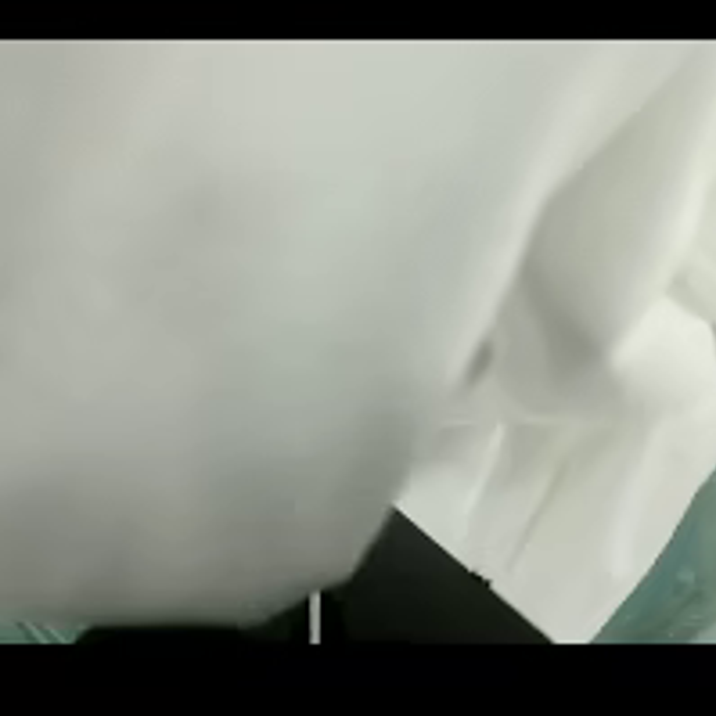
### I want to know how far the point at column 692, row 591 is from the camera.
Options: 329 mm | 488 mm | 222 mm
488 mm

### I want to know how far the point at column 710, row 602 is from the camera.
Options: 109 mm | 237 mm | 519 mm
519 mm

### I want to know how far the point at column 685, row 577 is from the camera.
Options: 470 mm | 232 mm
470 mm

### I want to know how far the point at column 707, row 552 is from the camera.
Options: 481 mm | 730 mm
481 mm

